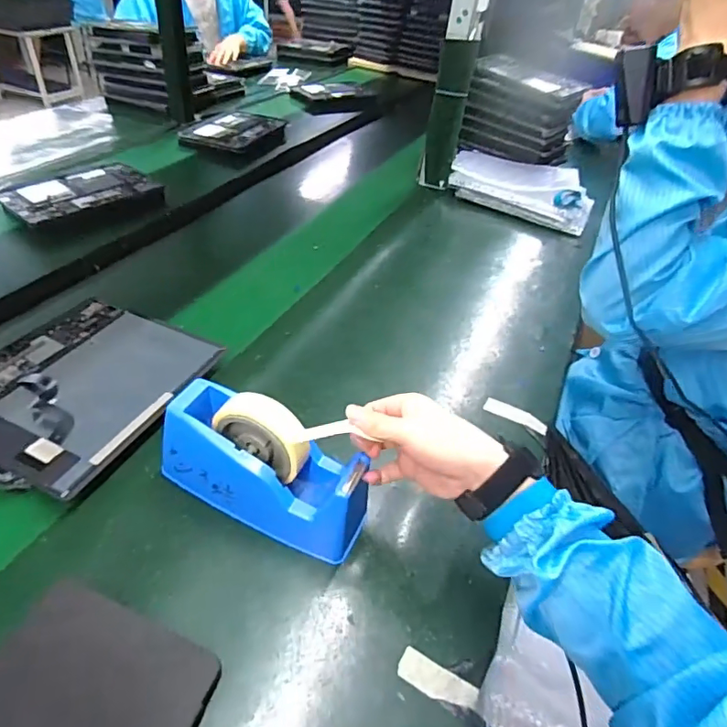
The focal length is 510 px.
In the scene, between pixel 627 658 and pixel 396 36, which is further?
pixel 396 36

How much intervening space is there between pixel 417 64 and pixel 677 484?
71.73 inches

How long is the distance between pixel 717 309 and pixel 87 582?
2.025ft

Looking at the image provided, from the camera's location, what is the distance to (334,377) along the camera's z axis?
68.9 centimetres

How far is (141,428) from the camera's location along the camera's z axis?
515 mm

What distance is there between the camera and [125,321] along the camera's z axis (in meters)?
0.634

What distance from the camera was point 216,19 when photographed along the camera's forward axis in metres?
1.802

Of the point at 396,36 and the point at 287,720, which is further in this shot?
the point at 396,36

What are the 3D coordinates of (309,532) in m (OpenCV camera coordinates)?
(-0.052, 0.159, 0.484)

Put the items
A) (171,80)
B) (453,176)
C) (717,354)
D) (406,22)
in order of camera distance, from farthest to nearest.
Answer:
(406,22), (171,80), (453,176), (717,354)

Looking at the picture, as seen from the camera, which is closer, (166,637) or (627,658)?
(627,658)

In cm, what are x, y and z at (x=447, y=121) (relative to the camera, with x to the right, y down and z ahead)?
(17.1, -49.6, 104.7)

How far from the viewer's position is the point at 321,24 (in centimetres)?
200.1

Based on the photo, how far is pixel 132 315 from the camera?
64.6cm

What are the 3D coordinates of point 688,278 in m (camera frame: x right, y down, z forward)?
(0.316, -0.083, 0.512)

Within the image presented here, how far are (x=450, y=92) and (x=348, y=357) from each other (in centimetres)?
63.6

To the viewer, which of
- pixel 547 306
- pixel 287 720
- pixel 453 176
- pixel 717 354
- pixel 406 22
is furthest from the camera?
pixel 406 22

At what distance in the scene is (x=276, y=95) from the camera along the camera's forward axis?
1.553m

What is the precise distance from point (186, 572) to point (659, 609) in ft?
1.213

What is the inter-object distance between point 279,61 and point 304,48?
11.7 centimetres

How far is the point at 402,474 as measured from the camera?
1.510ft

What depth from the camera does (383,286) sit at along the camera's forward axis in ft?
2.749

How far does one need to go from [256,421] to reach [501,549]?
0.226 m
